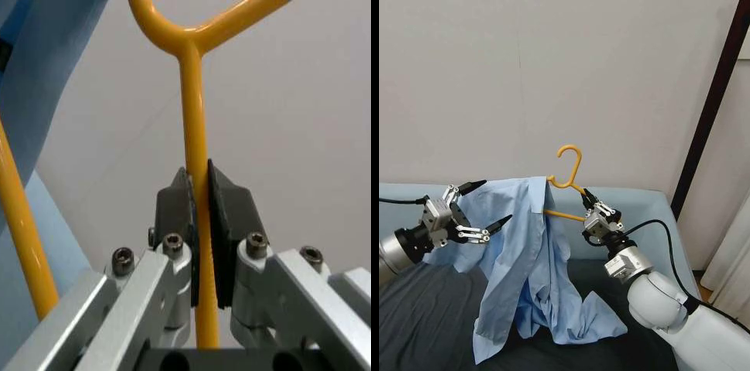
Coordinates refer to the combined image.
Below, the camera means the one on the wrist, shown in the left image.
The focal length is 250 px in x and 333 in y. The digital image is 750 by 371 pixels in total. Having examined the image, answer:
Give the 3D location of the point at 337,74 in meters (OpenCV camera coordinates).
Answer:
(0.372, -0.204, 0.626)

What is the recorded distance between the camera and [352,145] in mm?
608

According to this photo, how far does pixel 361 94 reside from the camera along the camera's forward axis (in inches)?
24.36

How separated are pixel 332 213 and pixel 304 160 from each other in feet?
0.366

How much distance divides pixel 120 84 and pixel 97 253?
12.83 inches

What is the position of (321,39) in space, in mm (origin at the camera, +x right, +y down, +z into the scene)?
(341, -273, 637)

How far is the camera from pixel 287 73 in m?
0.630

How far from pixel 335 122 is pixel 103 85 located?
579 millimetres

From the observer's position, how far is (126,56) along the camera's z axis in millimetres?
636

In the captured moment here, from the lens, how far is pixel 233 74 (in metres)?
0.629

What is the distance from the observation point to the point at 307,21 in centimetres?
64.4

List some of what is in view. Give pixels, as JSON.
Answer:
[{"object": "yellow hanger", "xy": [191, 101]}]

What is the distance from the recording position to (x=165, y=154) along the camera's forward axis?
0.619m

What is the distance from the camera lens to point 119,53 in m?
0.639

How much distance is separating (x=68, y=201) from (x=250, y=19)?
61.2cm
